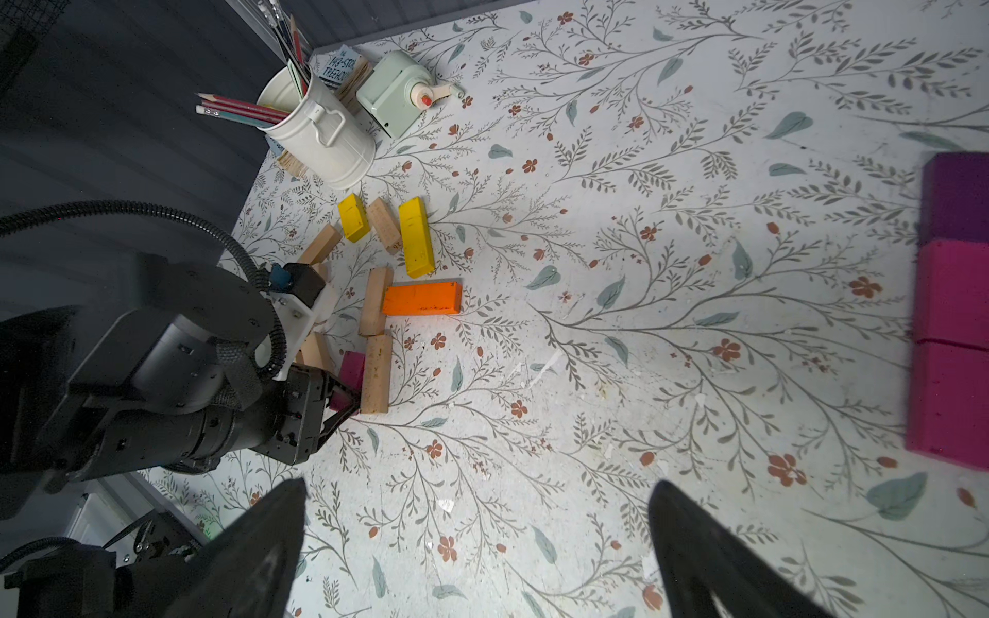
<question>With respect to the picture, does the yellow block at [420, 264] head down or up to reach the dark pink block at [352, 365]?</question>
<answer>down</answer>
<question>Based on the image, should the gripper go left or right to approach the dark pink block at [352, 365]?</question>
<answer>left</answer>
<question>Tell me if the yellow block at [420, 264] is on the right or left side of the gripper as shown in the photo.</question>
<answer>left</answer>
